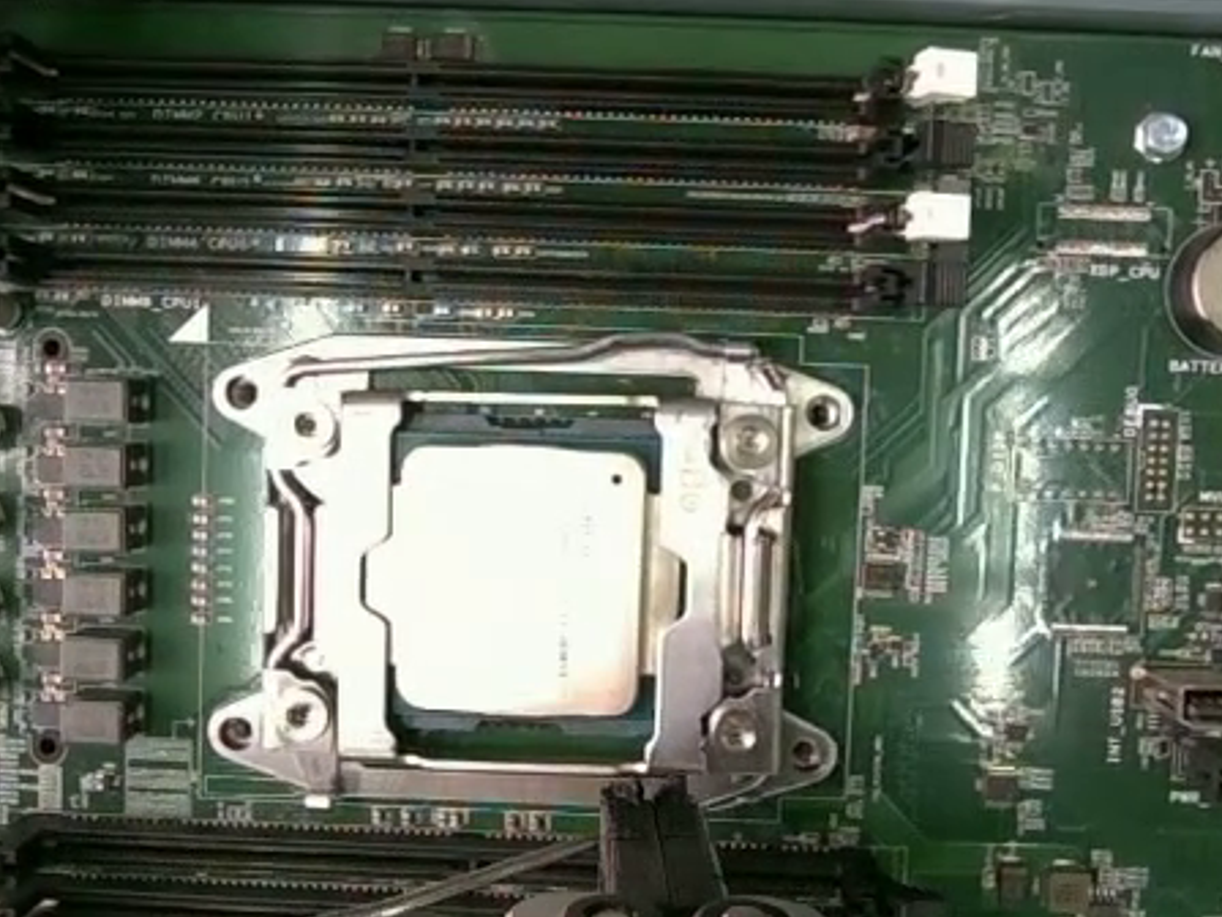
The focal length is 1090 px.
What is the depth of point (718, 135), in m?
0.17
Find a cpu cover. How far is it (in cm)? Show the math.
Location: (726, 585)
Endpoints: (275, 568), (785, 573)
Size in pixels = √((785 - 275)² + (573 - 568)²) = 510 px
Actual size ≈ 8.1 cm
Distance from the camera = focal length × actual size / size in pixels = 1090 × 8.1 / 510 = 17.3 cm
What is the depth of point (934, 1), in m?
0.17
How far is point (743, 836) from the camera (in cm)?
17.8
